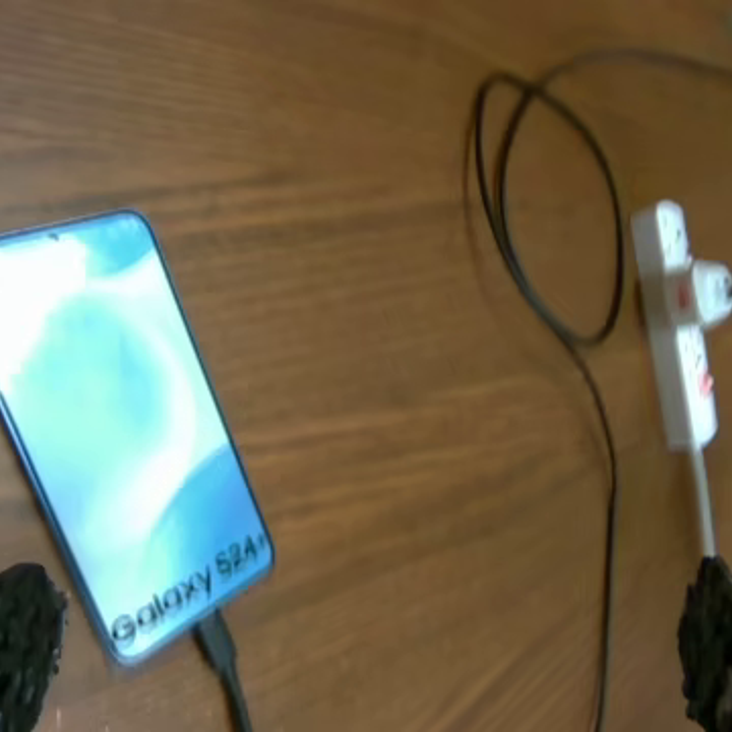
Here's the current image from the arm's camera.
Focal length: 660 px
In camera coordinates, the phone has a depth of 23.4 cm.
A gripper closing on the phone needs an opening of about 7.3 cm.
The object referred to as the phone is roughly 15.7 cm long.
